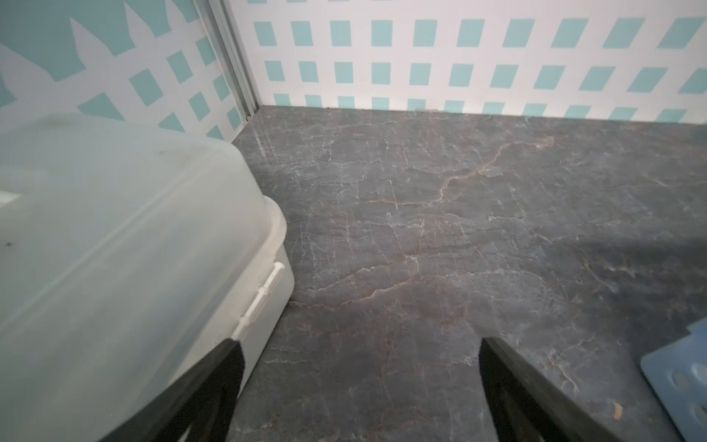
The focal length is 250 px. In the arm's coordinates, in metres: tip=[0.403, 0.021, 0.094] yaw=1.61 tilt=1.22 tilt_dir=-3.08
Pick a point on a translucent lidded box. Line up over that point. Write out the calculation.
Translucent lidded box: at (114, 248)
Where the gripper would land: (363, 397)
Offset right in the image ≈ -0.079 m
Offset up in the image ≈ 0.020 m
Image right, in the arm's axes = (cos(yaw), sin(yaw)) = (cos(1.61), sin(1.61)) = (-0.039, 0.999)
Image up, in the arm's axes = (-sin(yaw), cos(yaw)) = (-0.999, -0.039)
Move = offset right · image right + offset up · image up = -0.079 · (-0.039, 0.999) + 0.020 · (-0.999, -0.039) = (-0.017, -0.080) m
Goal = tip + move = (0.403, 0.021) + (-0.017, -0.080) = (0.386, -0.059) m
Length of the move = √((-0.017)² + (-0.080)²) = 0.082 m
Lined up before the move (within 0.02 m)? 0.082 ≥ 0.02, so no
